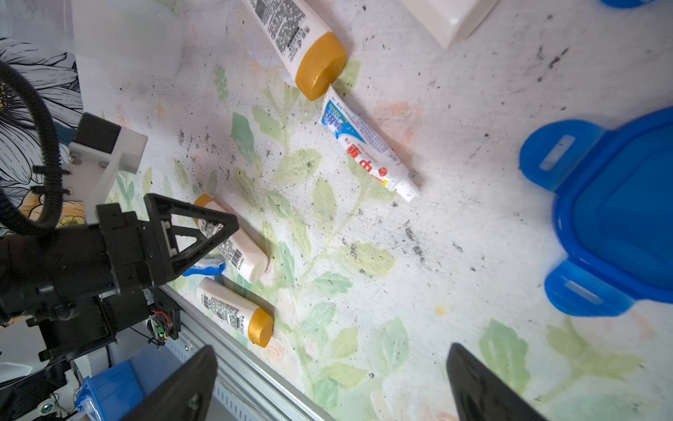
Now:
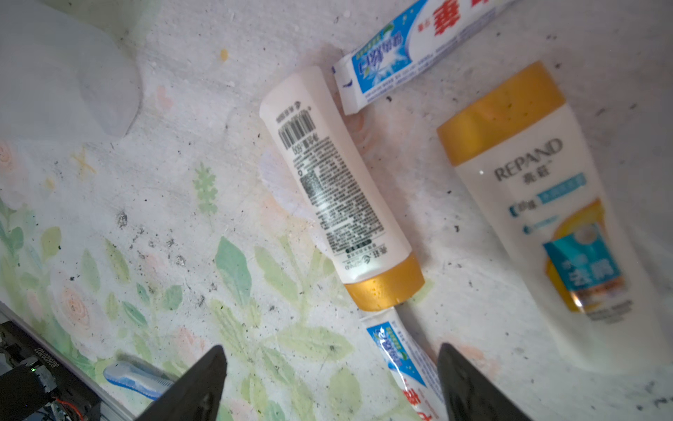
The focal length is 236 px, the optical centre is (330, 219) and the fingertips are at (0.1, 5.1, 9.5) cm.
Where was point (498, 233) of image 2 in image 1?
out of view
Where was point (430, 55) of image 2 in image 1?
out of view
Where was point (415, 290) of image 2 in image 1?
[342, 64]
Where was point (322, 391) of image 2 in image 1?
[309, 210]
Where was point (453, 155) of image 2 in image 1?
out of view
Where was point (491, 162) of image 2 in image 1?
out of view
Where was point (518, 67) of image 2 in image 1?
out of view
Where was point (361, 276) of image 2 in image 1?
[299, 60]
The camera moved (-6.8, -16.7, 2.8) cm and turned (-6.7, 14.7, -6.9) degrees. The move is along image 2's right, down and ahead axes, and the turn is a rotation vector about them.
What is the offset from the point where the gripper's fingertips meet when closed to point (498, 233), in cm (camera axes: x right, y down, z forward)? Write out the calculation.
Match in image 1: out of view, so can't triangulate
Depth: about 10.4 cm
Right of the camera: about 7.5 cm
Down from the camera: about 0.5 cm
Offset = (right, down, depth) - fingertips = (7.5, 0.5, 10.4) - (0.1, 5.1, 9.5) = (7.4, -4.6, 0.9) cm
Between the fingers? no
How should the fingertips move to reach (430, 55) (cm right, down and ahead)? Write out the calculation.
Match in image 1: out of view, so can't triangulate
Depth: about 10.6 cm
Right of the camera: about 4.5 cm
Down from the camera: about -6.9 cm
Offset = (right, down, depth) - fingertips = (4.5, -6.9, 10.6) - (0.1, 5.1, 9.5) = (4.4, -12.0, 1.1) cm
Between the fingers? no
